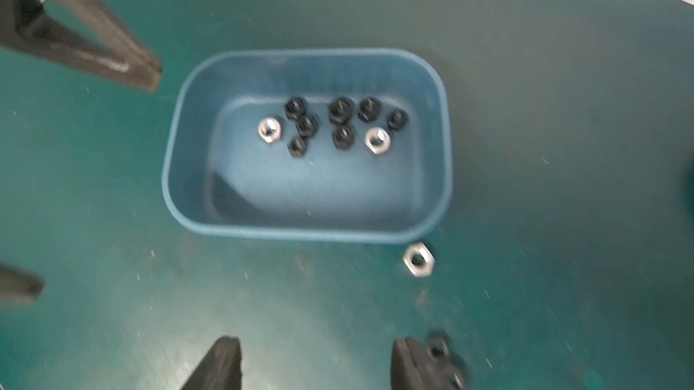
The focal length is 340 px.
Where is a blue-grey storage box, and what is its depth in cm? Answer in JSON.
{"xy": [177, 164], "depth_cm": 31.9}
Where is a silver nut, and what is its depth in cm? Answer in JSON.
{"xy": [419, 259], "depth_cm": 31.7}
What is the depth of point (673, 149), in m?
0.328
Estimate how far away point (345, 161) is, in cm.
35.8
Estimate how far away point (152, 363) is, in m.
0.311
